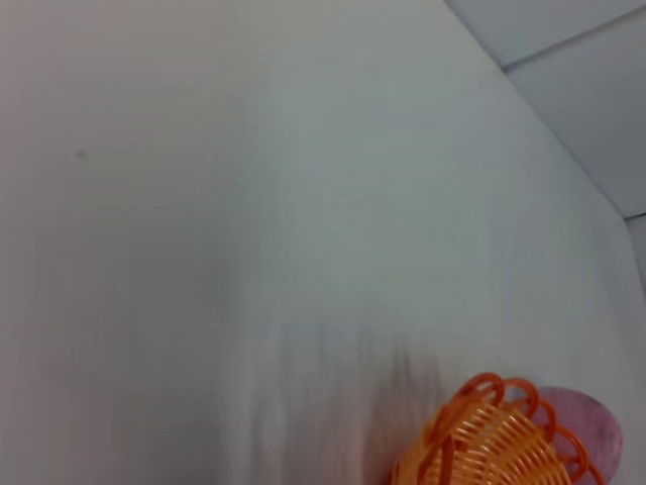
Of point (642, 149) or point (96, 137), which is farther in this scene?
point (642, 149)

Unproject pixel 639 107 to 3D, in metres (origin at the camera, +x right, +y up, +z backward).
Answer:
(0.272, 0.116, -0.523)

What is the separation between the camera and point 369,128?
11.52 inches

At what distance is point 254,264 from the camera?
204 mm

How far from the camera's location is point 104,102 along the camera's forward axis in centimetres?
17.1

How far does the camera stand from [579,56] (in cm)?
45.9

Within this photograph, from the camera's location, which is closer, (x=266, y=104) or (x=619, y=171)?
(x=266, y=104)

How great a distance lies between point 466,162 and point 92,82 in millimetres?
264

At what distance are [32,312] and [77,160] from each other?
0.138 feet

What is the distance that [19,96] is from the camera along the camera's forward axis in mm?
151

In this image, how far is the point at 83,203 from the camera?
0.158 meters

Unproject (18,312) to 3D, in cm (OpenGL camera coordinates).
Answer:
(-6.6, -1.5, -13.7)

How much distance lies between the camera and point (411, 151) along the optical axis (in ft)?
1.058

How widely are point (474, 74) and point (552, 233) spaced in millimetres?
147

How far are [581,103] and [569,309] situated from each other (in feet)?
0.574

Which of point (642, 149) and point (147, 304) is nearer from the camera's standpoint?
point (147, 304)

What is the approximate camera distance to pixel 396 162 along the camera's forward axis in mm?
305
